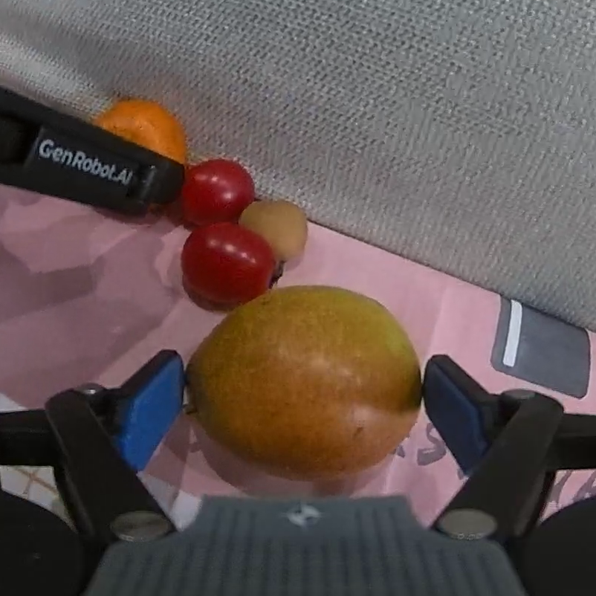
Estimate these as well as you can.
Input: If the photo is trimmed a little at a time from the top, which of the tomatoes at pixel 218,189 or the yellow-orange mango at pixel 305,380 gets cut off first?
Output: the tomatoes
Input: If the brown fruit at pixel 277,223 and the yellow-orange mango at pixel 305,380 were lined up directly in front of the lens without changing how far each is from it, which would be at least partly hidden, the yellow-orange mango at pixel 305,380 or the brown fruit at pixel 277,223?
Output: the brown fruit
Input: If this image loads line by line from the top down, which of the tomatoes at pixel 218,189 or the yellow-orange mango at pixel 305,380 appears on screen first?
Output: the tomatoes
